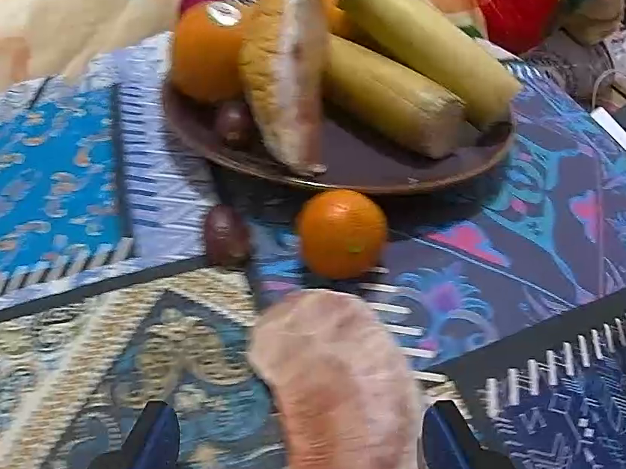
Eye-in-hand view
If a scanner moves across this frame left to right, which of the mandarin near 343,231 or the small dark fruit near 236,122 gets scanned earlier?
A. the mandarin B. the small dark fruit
B.
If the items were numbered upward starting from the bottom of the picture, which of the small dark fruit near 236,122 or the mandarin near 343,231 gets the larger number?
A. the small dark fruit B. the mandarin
A.
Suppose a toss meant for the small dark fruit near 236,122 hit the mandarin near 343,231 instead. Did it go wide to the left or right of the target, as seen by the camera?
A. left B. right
B.
